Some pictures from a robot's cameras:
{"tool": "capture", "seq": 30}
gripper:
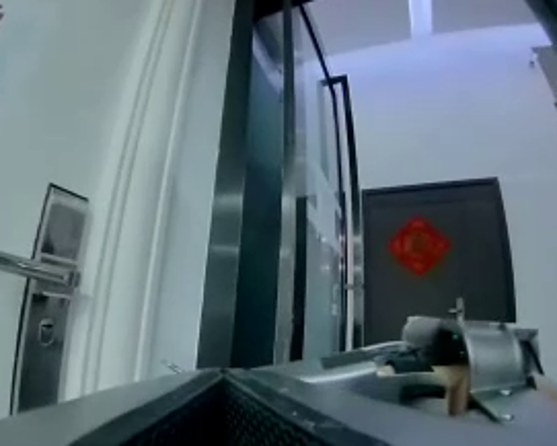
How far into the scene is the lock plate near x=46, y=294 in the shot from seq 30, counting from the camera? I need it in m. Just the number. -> 0.34
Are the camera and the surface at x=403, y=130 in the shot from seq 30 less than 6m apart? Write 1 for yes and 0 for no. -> 1
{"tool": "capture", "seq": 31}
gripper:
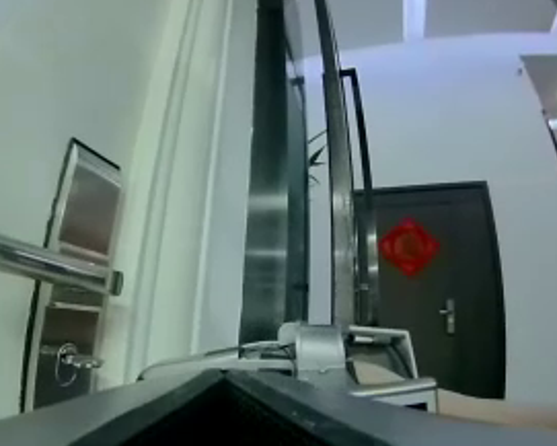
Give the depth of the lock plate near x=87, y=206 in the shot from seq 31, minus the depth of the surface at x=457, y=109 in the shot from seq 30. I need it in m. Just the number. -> -3.36
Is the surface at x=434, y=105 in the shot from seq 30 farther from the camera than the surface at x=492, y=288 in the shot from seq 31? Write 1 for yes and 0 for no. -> 1
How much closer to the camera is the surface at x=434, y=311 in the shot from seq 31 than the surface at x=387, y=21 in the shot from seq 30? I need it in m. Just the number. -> 0.65
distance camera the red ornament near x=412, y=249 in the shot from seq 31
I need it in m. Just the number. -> 3.34
